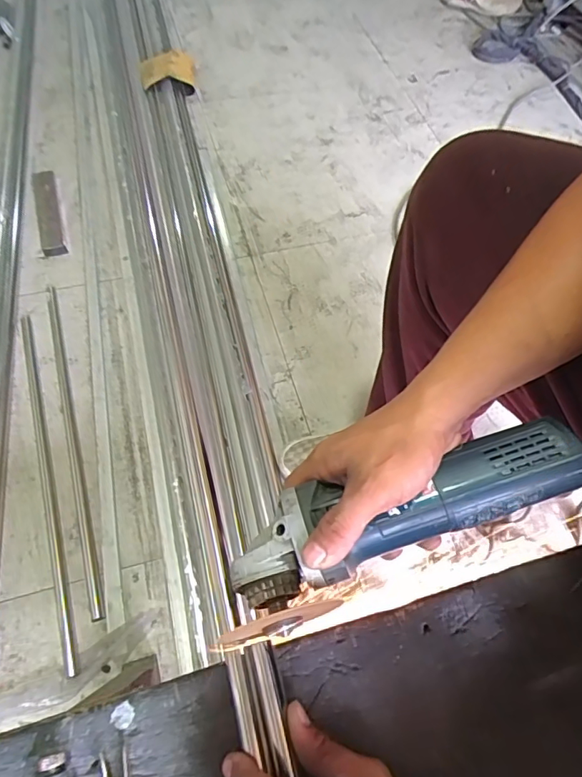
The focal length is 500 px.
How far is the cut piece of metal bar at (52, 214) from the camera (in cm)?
114.2
